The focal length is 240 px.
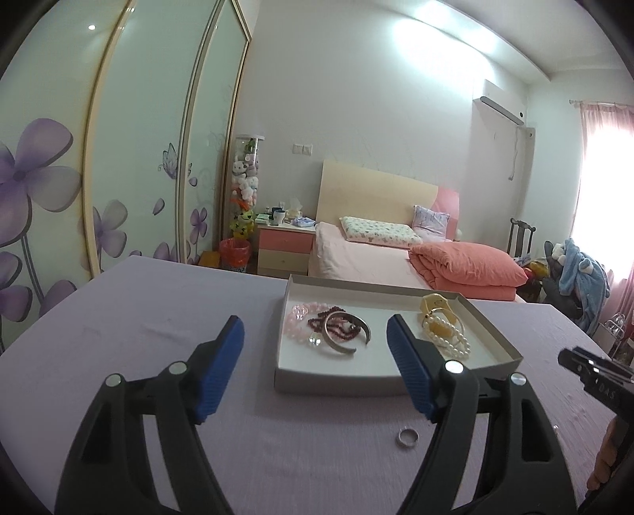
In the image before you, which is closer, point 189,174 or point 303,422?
point 303,422

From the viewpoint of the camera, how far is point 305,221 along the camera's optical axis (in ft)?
6.822

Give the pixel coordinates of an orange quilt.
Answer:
(468, 271)

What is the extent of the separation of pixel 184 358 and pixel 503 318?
57.3cm

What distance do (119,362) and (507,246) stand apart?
11.548ft

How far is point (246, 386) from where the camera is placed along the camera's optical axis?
0.207 metres

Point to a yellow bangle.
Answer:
(436, 303)

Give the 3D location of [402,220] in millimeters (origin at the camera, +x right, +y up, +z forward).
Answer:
(832, 372, 2235)

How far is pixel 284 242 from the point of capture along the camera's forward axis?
1.959m

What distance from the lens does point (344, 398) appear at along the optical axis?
8.32 inches

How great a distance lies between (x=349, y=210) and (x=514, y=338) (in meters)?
1.950

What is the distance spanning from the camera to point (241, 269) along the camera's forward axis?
1.906 m

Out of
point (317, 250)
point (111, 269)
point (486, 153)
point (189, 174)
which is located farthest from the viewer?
point (486, 153)

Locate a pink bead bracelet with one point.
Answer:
(303, 313)

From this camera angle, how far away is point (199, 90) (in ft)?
3.658

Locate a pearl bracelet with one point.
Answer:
(448, 337)

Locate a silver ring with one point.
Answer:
(408, 437)

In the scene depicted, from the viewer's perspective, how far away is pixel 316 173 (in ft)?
7.004

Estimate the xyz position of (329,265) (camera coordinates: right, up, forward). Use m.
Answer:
(0.073, -0.040, 1.387)

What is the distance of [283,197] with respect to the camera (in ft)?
7.176

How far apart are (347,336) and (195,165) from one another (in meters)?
1.553

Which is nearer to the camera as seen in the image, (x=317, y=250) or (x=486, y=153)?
(x=317, y=250)

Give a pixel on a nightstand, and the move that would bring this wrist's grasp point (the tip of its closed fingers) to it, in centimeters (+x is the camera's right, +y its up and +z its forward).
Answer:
(283,246), offset (-26.2, 13.5, 183.7)
